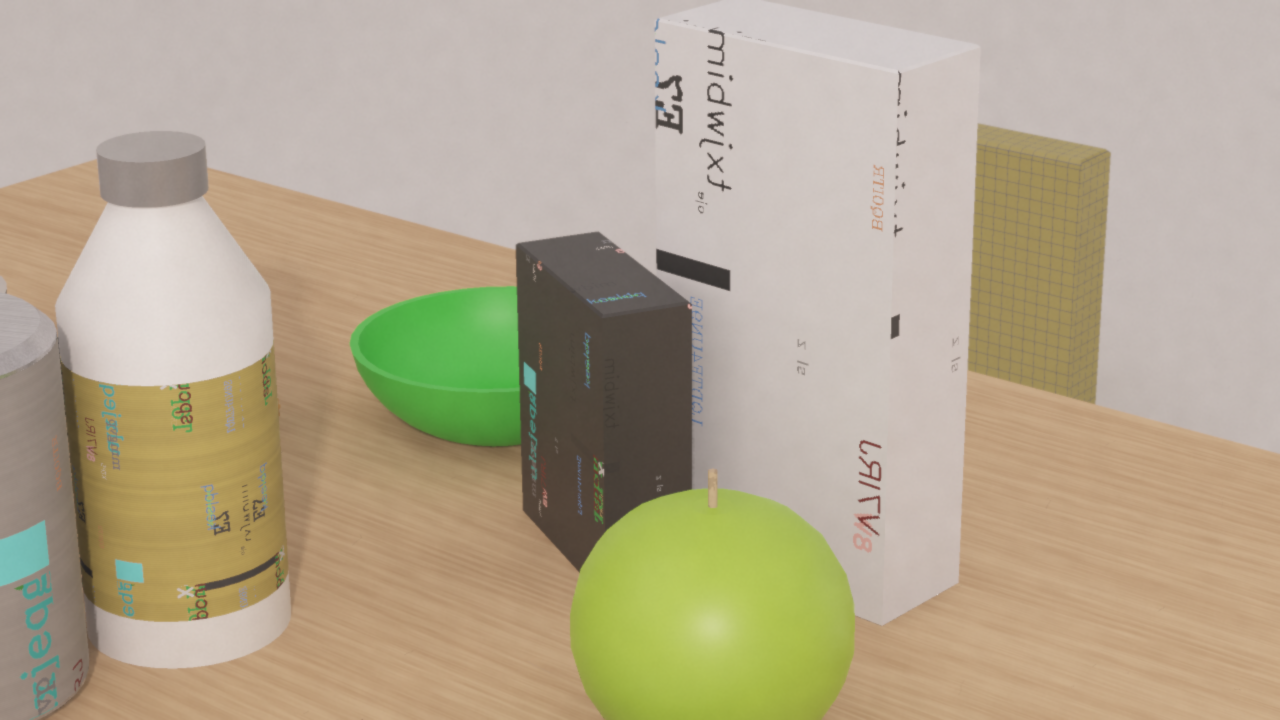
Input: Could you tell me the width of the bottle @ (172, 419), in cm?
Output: 5.9cm
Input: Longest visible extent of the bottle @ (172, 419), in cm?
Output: 15.4cm
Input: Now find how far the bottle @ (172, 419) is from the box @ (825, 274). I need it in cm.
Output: 18.9cm
